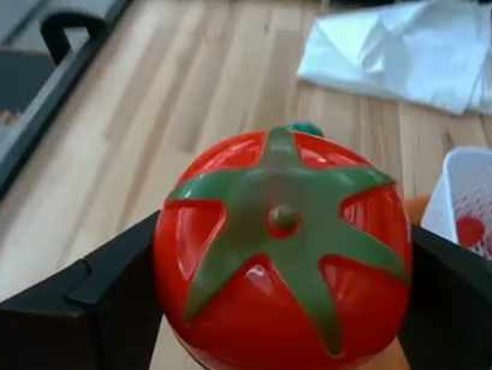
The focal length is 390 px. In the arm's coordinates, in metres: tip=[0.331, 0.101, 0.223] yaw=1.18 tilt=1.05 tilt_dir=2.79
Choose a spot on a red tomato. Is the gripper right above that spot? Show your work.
Red tomato: pixel (283, 258)
Spot straight below the gripper: (279, 230)
Error right in the image ≈ 0.000 m
Error up in the image ≈ -0.023 m
Image right, in the arm's axes = (cos(yaw), sin(yaw)) = (cos(1.18), sin(1.18)) = (0.381, 0.925)
Image up, in the arm's axes = (-sin(yaw), cos(yaw)) = (-0.925, 0.381)
Move = error right × image right + error up × image up = 0.000 × (0.381, 0.925) + (-0.023) × (-0.925, 0.381) = (0.021, -0.009) m
Goal = tip + move = (0.331, 0.101) + (0.021, -0.009) = (0.352, 0.092) m
Length of the move = √(0.021² + (-0.009)²) = 0.023 m
Lined up (within 0.02 m)? 0.023 ≥ 0.02, so no
